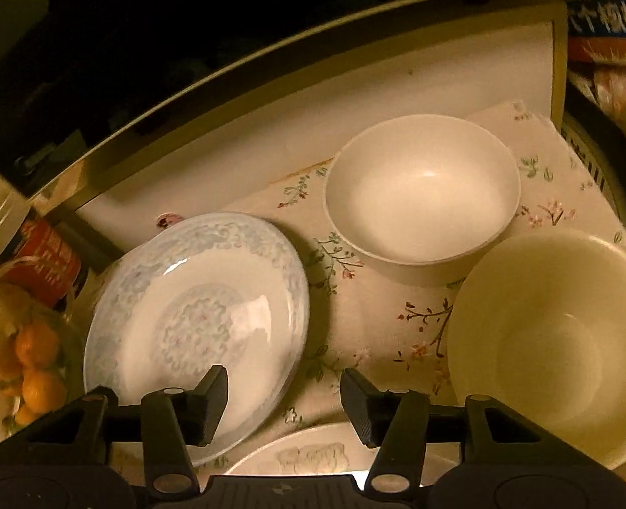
- shallower of the spot at <95, 200> and the spot at <314, 486>: spot at <314, 486>
- closer one (the large white plate near <306, 453>, the spot at <552, 51>): large white plate near <306, 453>
- white bowl (x, y): <424, 194>
- the spot at <326, 337> camera range (centimetres): 22
- red can (x, y): <42, 252>
- distance camera to the cream bowl near <567, 344> (centimetres): 16
